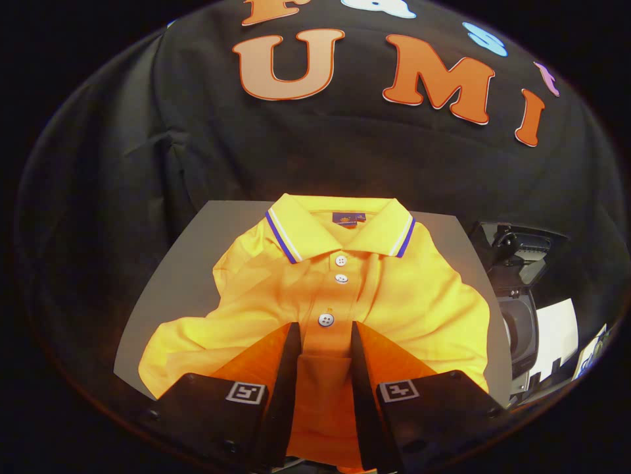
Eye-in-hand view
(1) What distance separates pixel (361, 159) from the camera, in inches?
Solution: ~23.0 in
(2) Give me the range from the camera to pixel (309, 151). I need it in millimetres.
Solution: ~581 mm
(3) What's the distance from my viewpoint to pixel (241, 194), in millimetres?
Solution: ~729 mm
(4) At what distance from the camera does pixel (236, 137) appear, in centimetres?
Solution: ~57.0 cm
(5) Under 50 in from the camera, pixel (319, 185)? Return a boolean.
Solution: true
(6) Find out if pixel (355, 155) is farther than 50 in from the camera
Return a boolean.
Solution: false
